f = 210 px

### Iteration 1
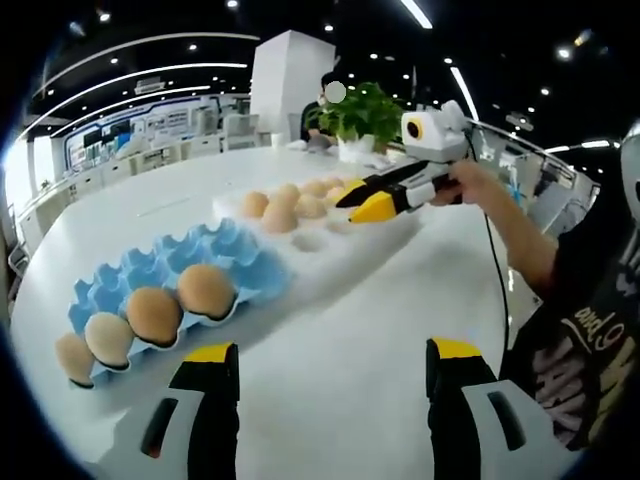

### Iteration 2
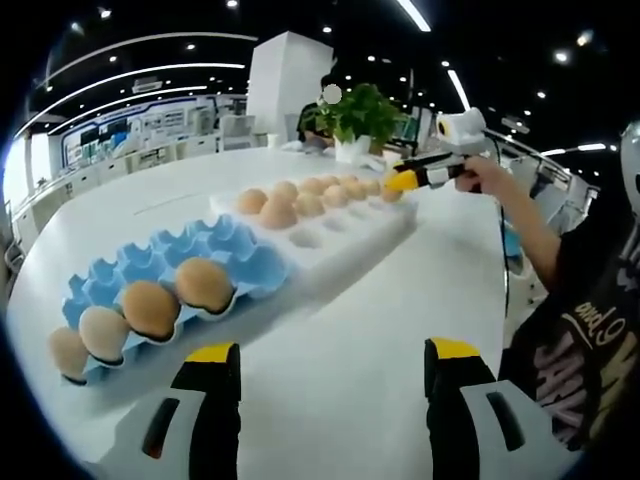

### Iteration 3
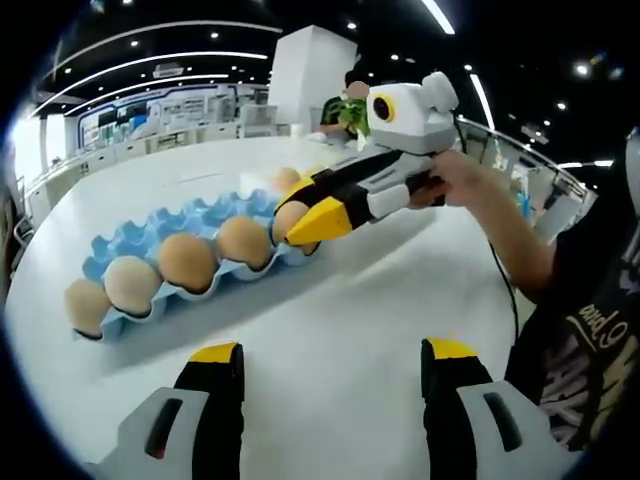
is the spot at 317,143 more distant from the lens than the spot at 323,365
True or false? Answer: true
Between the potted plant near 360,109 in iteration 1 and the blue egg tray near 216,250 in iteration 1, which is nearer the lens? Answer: the blue egg tray
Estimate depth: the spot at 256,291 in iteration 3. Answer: approximately 16.4 centimetres
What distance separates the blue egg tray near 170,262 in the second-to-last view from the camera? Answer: approximately 15.2 centimetres
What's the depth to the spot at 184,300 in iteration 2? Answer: approximately 11.4 centimetres
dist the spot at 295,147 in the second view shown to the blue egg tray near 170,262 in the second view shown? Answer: approximately 95.5 centimetres
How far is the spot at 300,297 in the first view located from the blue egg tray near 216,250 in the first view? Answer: approximately 9.7 centimetres
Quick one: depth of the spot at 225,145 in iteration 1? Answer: approximately 227.1 centimetres
